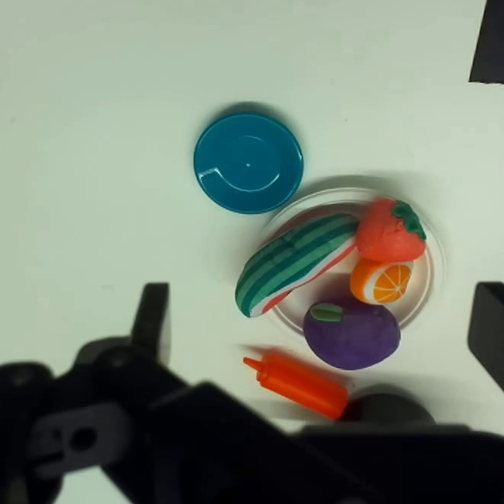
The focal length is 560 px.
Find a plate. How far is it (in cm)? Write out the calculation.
Pixel: (246, 151)
Edges: (194, 163), (302, 163)
Size in the image = 302 - 194 = 108 px
Real size ≈ 10.0 cm
Depth = focal length · real size / size in the image = 560 · 10.0 / 108 = 51.9 cm
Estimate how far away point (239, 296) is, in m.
0.520
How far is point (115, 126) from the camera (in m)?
0.520
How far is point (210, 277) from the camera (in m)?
0.578
